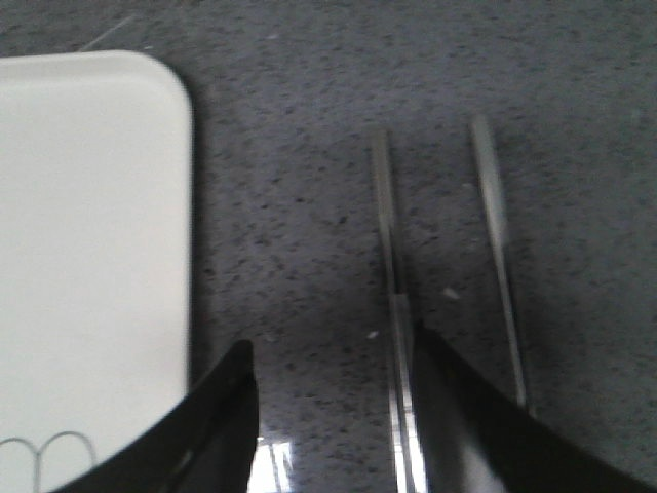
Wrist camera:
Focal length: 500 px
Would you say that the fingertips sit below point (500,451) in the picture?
No
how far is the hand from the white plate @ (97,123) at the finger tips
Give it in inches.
About 7 in
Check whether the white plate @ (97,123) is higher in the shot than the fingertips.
Yes
